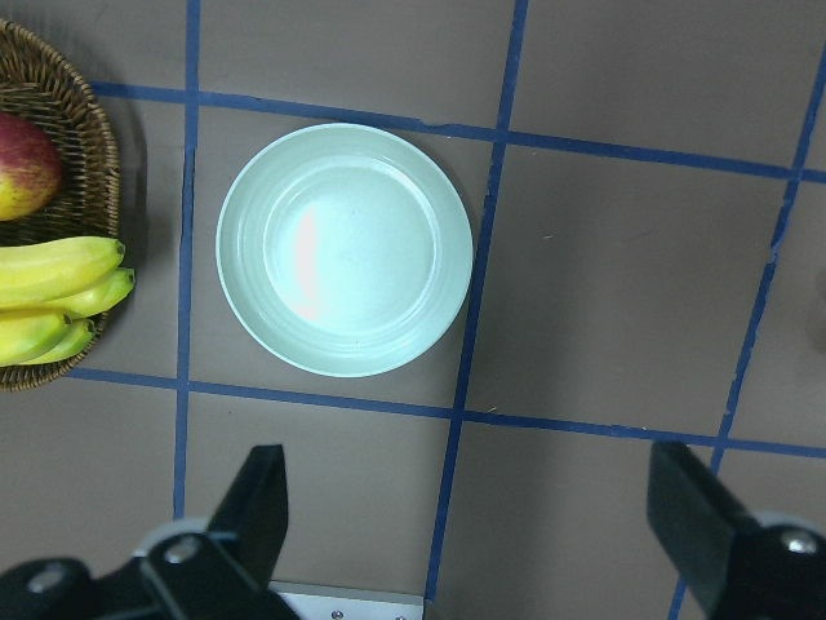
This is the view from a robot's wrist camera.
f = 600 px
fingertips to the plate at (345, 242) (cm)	33.9
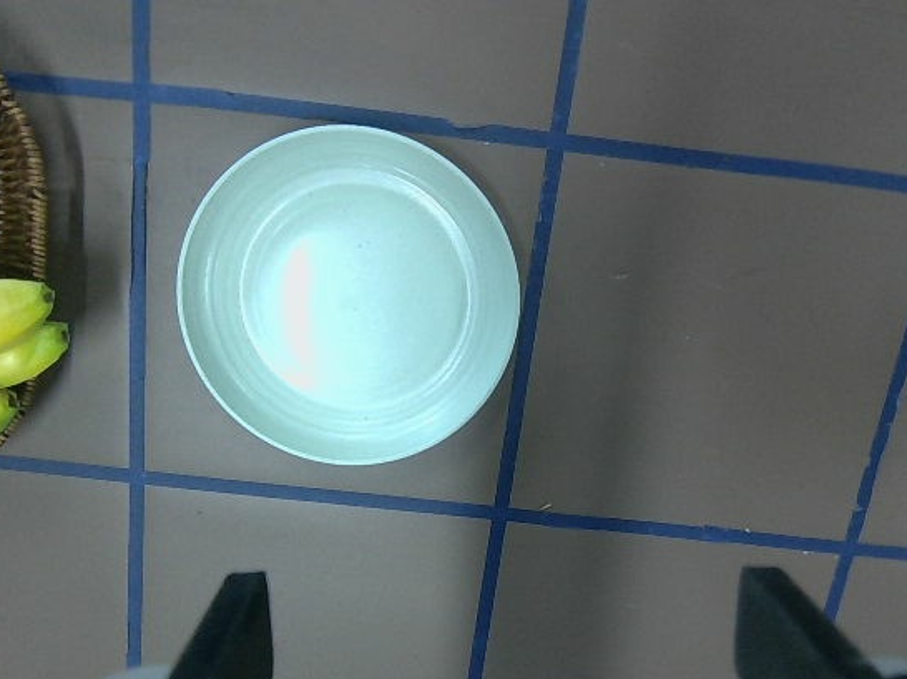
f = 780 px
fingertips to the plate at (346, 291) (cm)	32.7
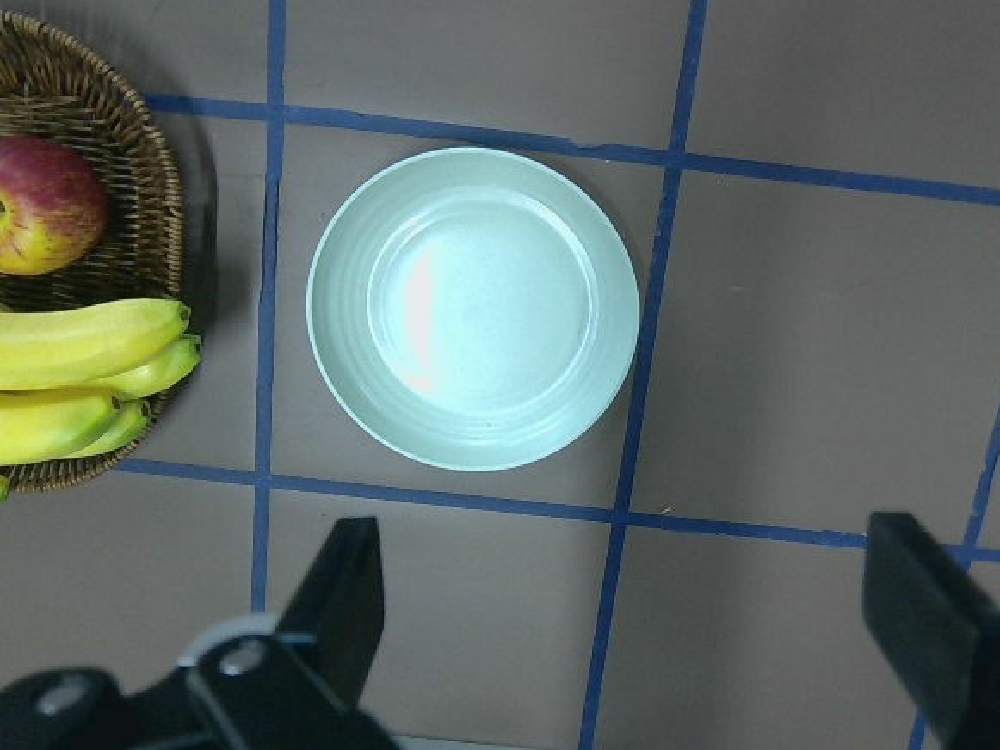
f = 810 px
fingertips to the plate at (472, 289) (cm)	34.4
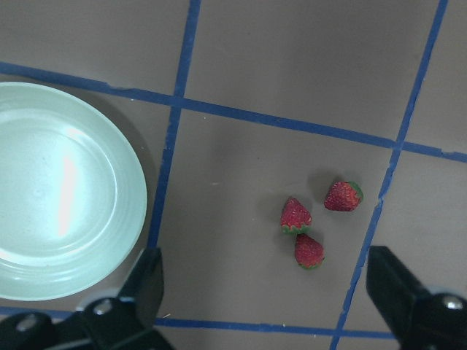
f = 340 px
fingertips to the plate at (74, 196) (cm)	22.7
